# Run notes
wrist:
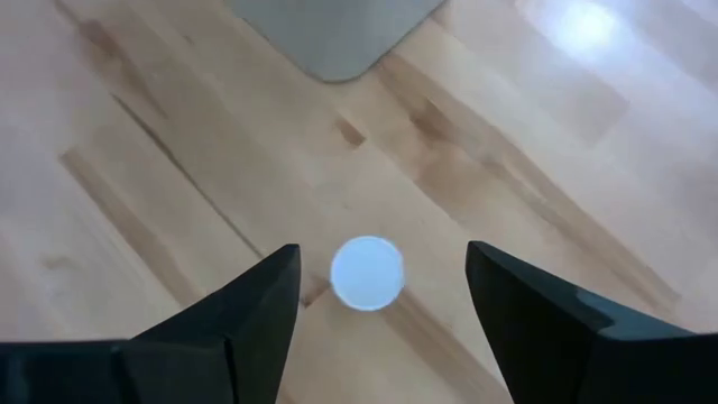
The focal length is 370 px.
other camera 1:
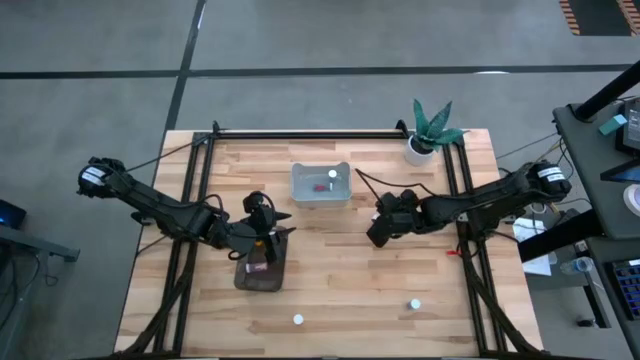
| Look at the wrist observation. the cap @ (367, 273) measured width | 2.5 centimetres |
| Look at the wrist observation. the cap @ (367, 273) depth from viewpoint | 12.9 centimetres |
